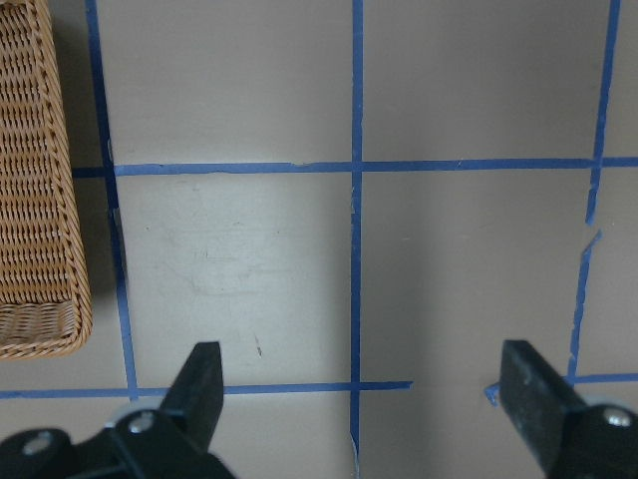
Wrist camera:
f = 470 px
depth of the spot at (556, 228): 47.6 cm
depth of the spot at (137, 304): 47.8 cm
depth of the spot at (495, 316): 49.6 cm
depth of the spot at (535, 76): 44.2 cm
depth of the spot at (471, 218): 47.1 cm
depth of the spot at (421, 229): 47.1 cm
